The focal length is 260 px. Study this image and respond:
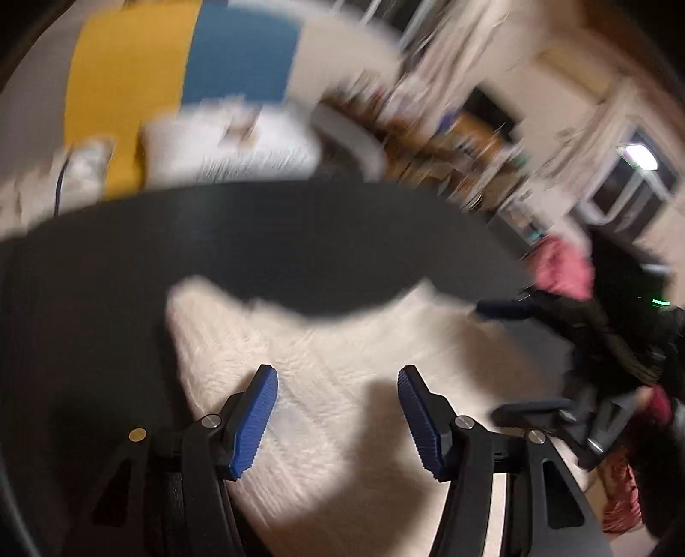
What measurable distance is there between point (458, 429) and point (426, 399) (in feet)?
0.072

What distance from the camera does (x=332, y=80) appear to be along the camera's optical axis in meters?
1.012

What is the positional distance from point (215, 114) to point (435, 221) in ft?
2.146

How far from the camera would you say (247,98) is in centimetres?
66.5

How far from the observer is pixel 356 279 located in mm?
273

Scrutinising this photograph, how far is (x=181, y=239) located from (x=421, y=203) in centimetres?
43.5

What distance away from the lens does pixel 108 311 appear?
0.152 metres

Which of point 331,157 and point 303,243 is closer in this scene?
point 303,243

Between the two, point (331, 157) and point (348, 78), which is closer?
point (331, 157)

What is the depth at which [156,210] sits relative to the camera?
23.3 centimetres

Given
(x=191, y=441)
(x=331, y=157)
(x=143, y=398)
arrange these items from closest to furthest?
1. (x=191, y=441)
2. (x=143, y=398)
3. (x=331, y=157)

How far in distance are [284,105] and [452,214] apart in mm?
738

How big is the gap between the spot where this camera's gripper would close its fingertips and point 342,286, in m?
0.137

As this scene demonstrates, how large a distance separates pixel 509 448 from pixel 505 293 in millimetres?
411

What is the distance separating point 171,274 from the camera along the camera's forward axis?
197mm

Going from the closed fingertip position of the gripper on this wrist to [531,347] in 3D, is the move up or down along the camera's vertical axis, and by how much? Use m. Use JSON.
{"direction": "down", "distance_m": 0.040}

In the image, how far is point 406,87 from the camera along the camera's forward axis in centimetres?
102.5

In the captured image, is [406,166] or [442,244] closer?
[442,244]

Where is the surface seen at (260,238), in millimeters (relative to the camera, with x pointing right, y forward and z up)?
(-78, 261, 63)

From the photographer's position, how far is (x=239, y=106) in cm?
65.5

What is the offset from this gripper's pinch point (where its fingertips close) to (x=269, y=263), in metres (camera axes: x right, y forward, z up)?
(-0.063, 0.113, 0.069)

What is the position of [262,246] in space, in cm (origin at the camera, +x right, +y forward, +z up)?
(-7.4, 25.5, 5.4)

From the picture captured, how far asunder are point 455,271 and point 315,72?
4.077 ft

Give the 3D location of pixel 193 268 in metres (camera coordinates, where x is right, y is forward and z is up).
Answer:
(-0.126, 0.209, 0.028)

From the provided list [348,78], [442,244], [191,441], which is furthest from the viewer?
[348,78]

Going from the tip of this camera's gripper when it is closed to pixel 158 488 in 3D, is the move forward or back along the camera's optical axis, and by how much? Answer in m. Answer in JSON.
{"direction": "back", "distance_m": 0.083}

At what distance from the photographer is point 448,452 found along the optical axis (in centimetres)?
6.7
